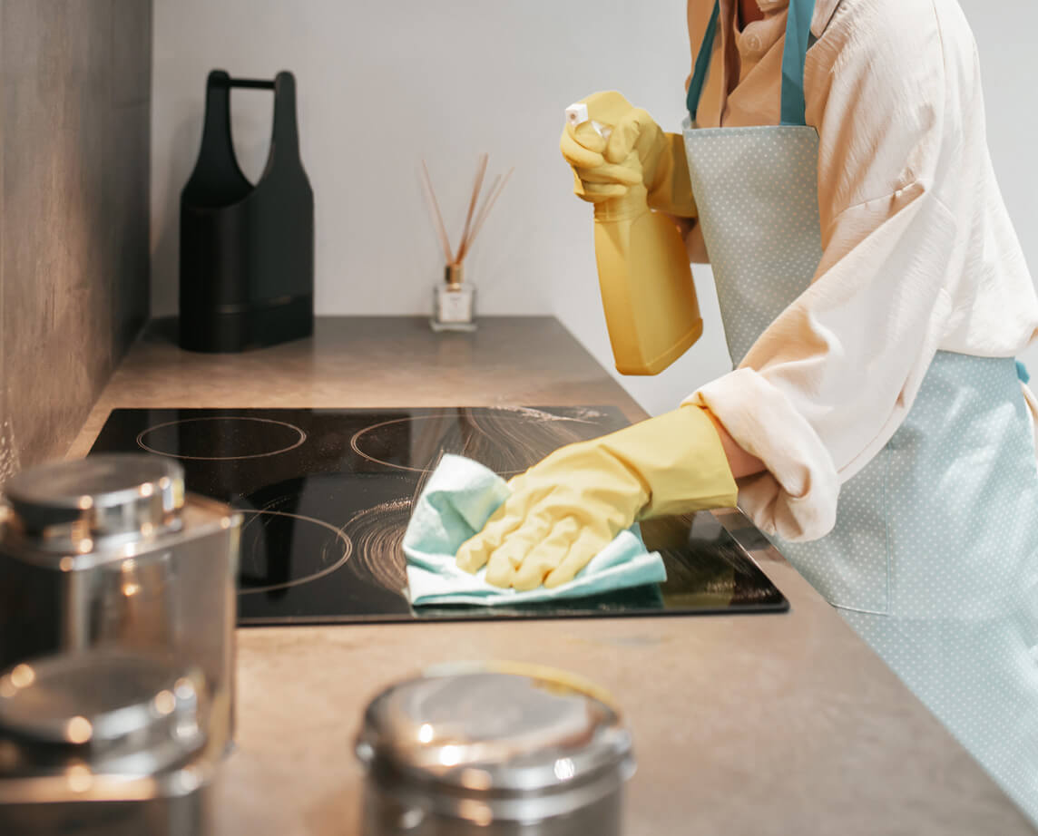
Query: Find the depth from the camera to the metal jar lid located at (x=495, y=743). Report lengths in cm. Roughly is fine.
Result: 87 cm.
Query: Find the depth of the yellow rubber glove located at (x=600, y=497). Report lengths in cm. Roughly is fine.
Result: 124 cm.
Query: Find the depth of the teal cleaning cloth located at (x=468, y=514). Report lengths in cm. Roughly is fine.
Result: 124 cm.
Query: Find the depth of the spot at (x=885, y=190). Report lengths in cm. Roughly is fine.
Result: 134 cm.
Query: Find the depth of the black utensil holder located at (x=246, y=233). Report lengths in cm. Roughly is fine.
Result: 197 cm.
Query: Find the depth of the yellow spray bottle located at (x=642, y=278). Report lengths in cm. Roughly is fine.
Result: 174 cm.
